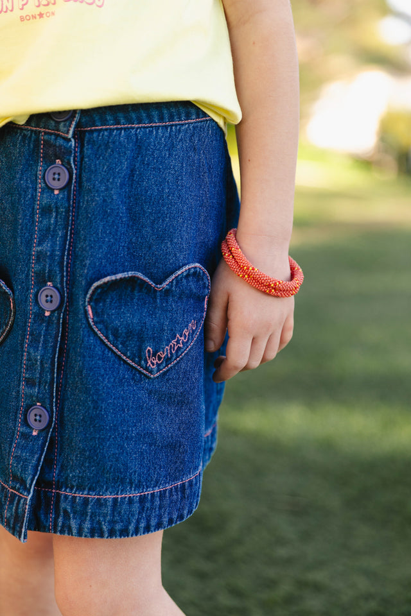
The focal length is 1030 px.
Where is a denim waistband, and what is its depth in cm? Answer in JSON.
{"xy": [118, 116], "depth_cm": 71.2}
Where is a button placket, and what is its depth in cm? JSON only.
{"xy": [46, 304], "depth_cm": 71.1}
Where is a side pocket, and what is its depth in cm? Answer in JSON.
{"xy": [149, 316], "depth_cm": 71.4}
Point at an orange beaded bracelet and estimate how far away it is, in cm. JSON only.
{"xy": [256, 274], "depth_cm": 75.5}
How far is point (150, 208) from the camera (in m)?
0.719
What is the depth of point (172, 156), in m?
0.724
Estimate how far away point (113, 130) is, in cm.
70.9
